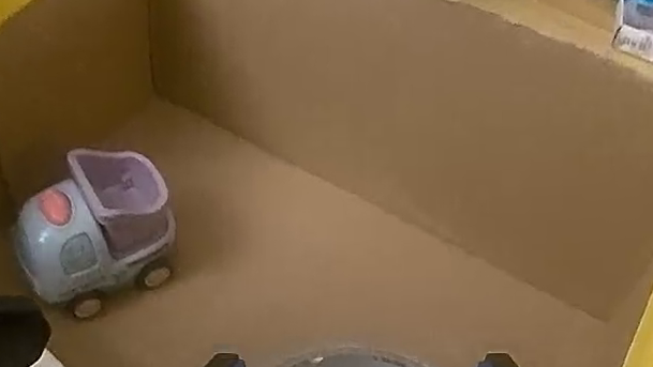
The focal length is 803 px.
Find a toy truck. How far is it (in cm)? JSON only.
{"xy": [100, 231], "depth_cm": 27.1}
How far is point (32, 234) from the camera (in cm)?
26.5
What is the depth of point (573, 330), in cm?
31.0
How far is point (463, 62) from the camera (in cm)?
26.9
